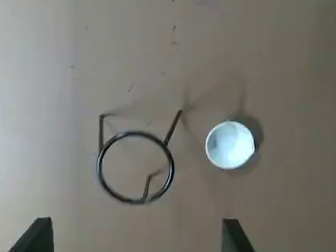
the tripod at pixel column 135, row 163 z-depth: 44.9 cm.
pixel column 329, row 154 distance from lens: 45.2 cm.
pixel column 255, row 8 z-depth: 40.0 cm.
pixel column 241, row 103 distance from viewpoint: 43.1 cm.
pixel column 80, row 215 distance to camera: 46.7 cm.
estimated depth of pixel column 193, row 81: 42.2 cm.
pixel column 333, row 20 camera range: 40.6 cm.
